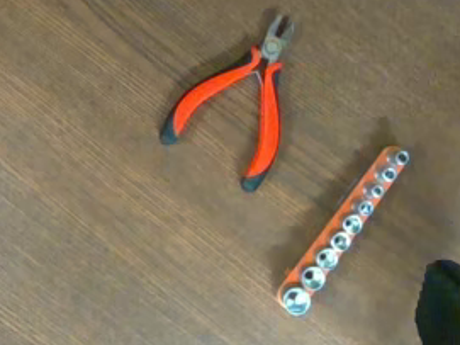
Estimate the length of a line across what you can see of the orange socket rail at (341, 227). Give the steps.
Actual size ≈ 12.1 cm
Edges: (286, 308), (398, 146)
Size in the image = √((398 − 286)² + (308 − 146)²) = 197 px
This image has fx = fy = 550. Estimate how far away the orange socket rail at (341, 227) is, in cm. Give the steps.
Depth = focal length × actual size / size in the image = 550 × 12.1 / 197 = 33.8 cm
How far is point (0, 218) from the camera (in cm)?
34.0
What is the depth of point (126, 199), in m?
0.344
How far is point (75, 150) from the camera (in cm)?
34.6
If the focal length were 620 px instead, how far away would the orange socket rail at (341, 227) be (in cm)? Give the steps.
Depth = focal length × actual size / size in the image = 620 × 12.1 / 197 = 38.1 cm
